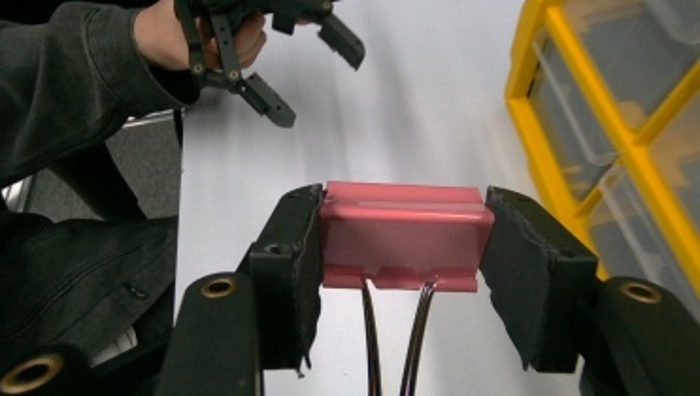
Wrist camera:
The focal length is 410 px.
* **true distance the pink binder clip located at (402,234) to the spot at (438,249):** 0.3 in
* **viewer distance to the spot at (446,129):** 15.1 in
* **further back: the spot at (621,165) or the pink binder clip located at (402,234):** the spot at (621,165)
* **distance camera to the spot at (438,249):** 3.4 in
* **deeper object, the spot at (78,319) vs the spot at (114,140):** the spot at (114,140)
